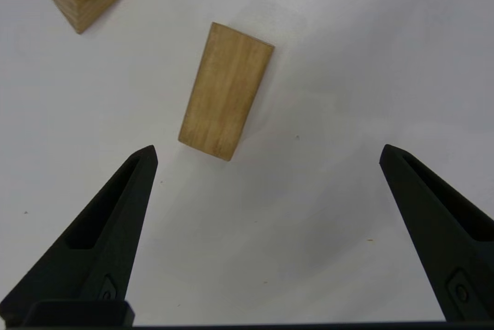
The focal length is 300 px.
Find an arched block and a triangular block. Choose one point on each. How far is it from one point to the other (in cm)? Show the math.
Arched block: at (225, 90), depth ≈ 14.0 cm
Triangular block: at (83, 11), depth ≈ 15.2 cm
Gap in the image plane ≈ 8.7 cm
Depth gap = 15.2 - 14.0 = 1.2 cm
Distance = sqrt(gap in the image plane^2 + depth gap^2) = sqrt(8.7^2 + 1.2^2) = 8.8 cm
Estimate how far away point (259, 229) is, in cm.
19.9
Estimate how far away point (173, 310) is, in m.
0.238
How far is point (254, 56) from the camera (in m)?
0.133
